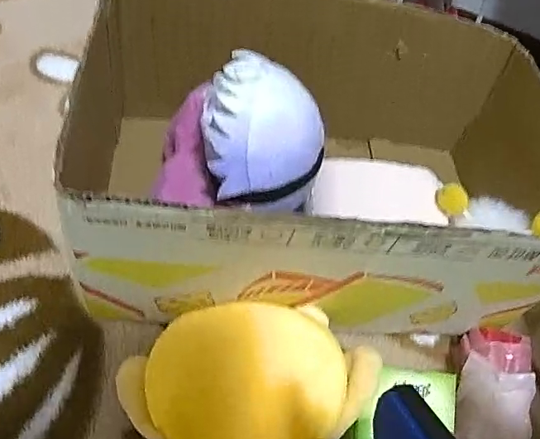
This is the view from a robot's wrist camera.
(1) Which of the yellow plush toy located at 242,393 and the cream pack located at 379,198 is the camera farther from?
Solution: the cream pack
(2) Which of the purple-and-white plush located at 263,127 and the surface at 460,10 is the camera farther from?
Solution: the surface at 460,10
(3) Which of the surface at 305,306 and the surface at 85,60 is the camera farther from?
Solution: the surface at 305,306
